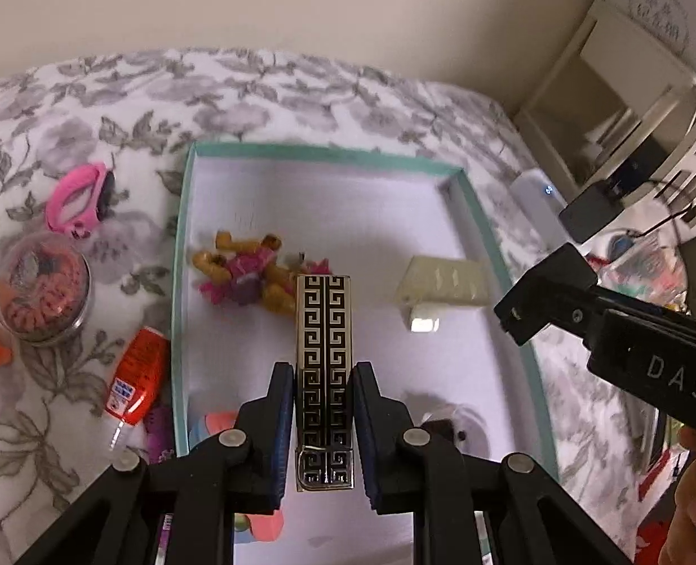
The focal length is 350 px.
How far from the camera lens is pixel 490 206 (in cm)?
33.4

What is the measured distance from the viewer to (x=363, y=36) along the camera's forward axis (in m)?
0.382

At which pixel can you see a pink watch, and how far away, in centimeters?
[81,199], 19.9 centimeters

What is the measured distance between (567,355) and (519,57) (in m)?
0.473

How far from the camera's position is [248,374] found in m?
0.187

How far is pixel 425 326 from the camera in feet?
0.775

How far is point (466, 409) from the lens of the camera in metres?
0.194

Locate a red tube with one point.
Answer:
(140, 371)

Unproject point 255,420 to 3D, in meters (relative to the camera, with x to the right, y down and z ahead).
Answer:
(-0.025, 0.038, 0.088)

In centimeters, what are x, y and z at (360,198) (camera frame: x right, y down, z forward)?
(1.1, -6.7, 27.4)

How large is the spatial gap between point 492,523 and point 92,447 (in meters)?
0.195

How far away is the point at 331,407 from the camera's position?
0.378 feet

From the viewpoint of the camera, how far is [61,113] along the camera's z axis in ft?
0.743

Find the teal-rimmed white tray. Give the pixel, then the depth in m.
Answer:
[490,247], 0.268 m

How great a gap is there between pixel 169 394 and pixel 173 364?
0.097ft

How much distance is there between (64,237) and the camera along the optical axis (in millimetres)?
166

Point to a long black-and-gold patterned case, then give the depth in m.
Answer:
(323, 348), 0.122 m

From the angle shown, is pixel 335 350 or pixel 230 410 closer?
pixel 335 350

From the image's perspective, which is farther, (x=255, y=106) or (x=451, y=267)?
(x=255, y=106)

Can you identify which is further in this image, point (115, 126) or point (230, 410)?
point (115, 126)

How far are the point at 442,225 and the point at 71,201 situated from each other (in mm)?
306
